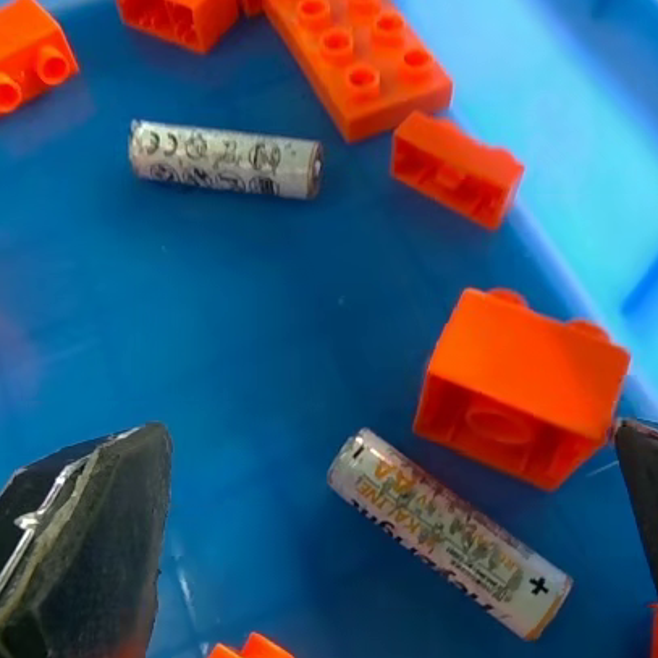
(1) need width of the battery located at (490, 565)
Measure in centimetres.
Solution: 1.3
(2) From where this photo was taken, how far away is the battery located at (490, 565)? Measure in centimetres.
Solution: 11.0
